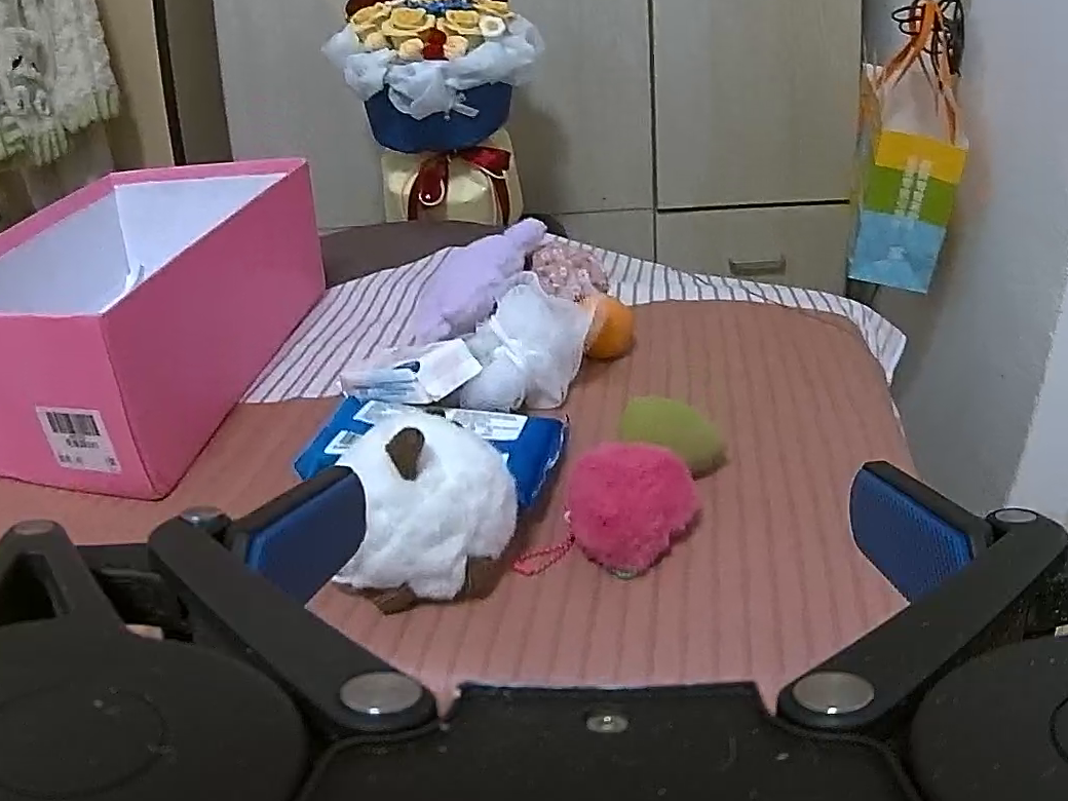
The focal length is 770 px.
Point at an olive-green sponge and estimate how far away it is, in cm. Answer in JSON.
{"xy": [673, 434], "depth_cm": 36.0}
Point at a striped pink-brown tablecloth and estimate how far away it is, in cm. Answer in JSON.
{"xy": [750, 355], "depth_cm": 49.8}
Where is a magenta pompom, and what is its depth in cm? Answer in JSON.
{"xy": [632, 504], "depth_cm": 31.4}
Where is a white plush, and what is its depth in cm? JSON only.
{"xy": [431, 515], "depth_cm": 27.9}
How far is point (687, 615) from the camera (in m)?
0.294
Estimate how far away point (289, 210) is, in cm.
52.4
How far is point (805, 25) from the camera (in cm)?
114.5
